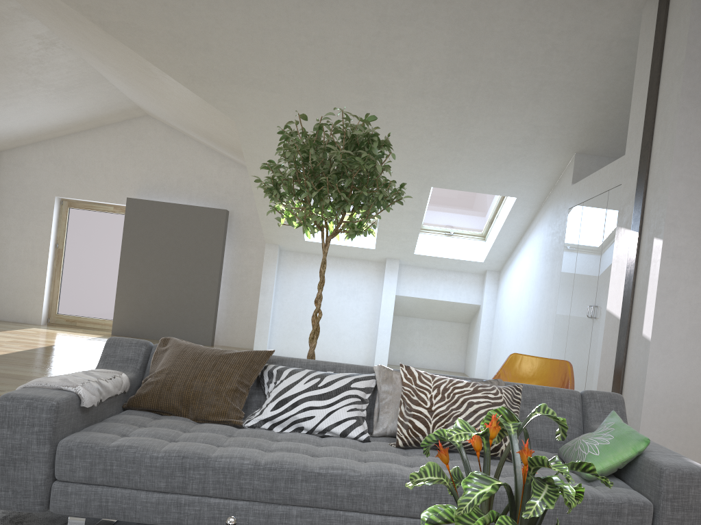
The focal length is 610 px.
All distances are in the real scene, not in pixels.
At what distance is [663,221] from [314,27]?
332 centimetres

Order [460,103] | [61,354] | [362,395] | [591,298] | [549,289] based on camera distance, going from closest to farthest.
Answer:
[362,395] < [591,298] < [460,103] < [549,289] < [61,354]

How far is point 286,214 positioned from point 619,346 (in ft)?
8.61

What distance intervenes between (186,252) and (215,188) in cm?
120

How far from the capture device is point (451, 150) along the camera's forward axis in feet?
22.1

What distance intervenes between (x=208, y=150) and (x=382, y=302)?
398 cm

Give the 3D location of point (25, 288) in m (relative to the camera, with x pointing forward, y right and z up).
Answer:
(10.49, -5.38, -0.45)

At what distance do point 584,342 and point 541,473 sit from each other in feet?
11.2

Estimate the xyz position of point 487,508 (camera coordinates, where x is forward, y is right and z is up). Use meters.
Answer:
(1.24, 0.29, -0.52)

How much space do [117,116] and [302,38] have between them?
586cm

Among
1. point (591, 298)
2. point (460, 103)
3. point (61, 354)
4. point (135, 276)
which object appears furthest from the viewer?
point (135, 276)

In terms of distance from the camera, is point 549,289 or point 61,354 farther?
point 61,354

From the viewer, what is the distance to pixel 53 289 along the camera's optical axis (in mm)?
10673

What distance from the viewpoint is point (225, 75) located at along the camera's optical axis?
617 cm

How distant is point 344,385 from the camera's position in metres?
2.67

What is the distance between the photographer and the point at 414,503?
204 cm

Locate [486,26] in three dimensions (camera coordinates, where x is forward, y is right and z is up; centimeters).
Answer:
(517, 114, 196)

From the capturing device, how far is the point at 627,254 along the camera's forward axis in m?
4.40

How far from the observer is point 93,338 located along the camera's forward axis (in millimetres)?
9240

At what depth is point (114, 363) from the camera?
287 cm

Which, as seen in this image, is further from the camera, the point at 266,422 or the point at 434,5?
the point at 434,5

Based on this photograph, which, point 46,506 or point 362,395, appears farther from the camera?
point 362,395

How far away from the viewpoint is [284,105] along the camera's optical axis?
6.44 metres
